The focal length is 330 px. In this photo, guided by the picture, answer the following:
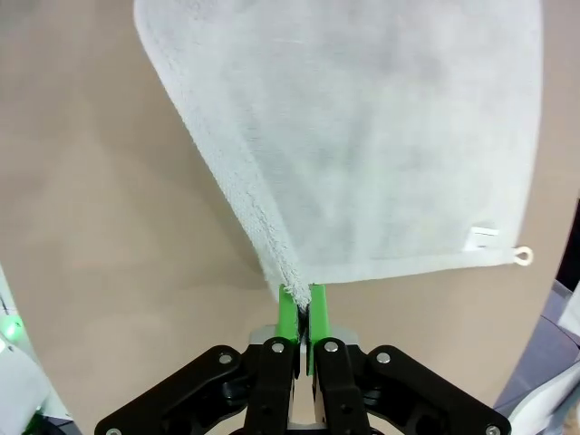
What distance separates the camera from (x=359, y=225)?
23.7 centimetres

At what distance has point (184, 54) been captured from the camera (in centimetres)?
17.0

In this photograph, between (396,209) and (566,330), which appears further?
(566,330)

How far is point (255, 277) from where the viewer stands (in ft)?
0.784

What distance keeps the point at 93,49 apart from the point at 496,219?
1.147 feet

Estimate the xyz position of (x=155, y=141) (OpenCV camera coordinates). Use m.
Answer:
(-0.087, -0.053, 0.193)

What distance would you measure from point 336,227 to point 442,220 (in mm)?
94

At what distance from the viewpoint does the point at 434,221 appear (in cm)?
25.0

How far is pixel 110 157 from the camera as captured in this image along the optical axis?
190 millimetres

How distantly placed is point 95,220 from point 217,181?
3.67 inches

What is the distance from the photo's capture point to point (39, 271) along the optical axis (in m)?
0.206

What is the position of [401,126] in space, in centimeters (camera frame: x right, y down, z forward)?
(7.7, -6.9, 21.4)

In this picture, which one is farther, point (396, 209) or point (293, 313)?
point (396, 209)

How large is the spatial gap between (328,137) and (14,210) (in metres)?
0.239

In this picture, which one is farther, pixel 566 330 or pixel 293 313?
pixel 566 330

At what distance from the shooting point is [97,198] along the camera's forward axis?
198 mm

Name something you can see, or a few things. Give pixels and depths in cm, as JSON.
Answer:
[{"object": "small white tag", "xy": [481, 239], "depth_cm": 26.7}]

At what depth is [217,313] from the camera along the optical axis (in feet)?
0.804
